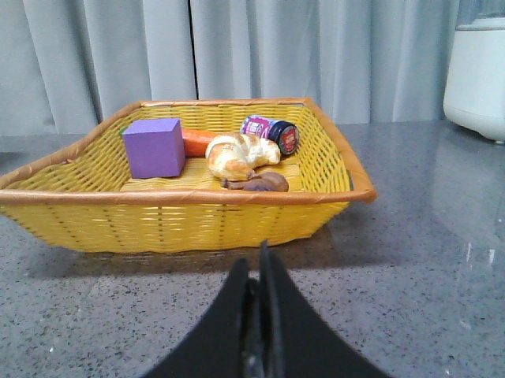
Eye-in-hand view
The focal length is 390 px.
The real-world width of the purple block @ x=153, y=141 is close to 7.0 cm.
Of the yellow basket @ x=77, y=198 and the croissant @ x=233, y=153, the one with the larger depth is the croissant.
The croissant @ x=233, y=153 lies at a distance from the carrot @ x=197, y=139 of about 10.1 cm.
